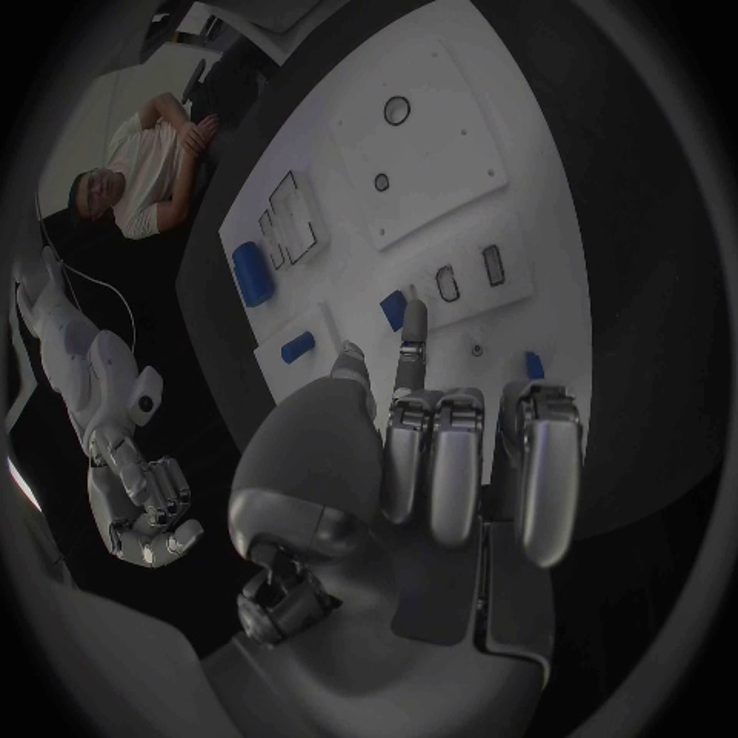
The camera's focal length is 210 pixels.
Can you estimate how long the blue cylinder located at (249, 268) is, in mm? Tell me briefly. The longest measurement of the blue cylinder located at (249, 268) is around 61mm.
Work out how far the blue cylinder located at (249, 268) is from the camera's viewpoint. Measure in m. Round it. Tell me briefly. The blue cylinder located at (249, 268) has a depth from the camera of 0.20m.
